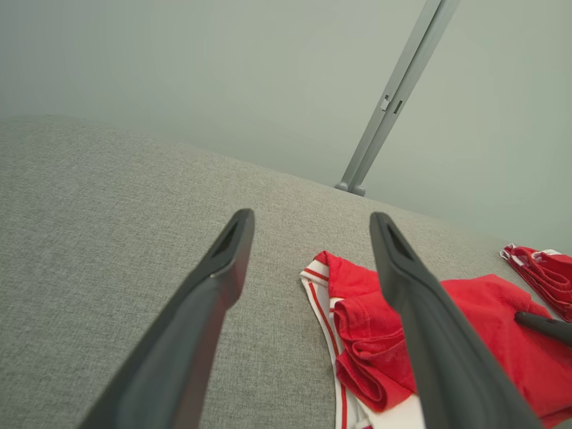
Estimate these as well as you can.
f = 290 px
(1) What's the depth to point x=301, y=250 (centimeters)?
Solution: 29.7
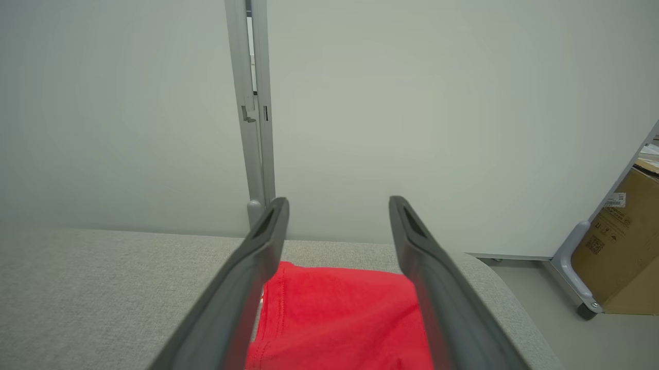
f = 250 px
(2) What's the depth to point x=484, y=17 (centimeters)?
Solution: 36.8
